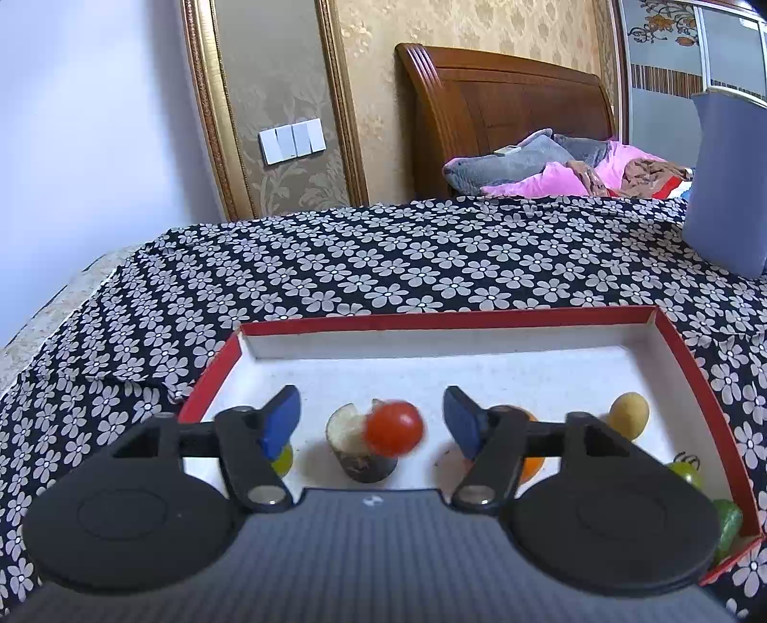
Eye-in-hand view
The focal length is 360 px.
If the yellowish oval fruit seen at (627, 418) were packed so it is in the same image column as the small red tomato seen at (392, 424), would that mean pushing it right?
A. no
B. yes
A
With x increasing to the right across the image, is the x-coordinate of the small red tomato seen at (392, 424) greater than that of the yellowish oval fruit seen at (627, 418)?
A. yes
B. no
B
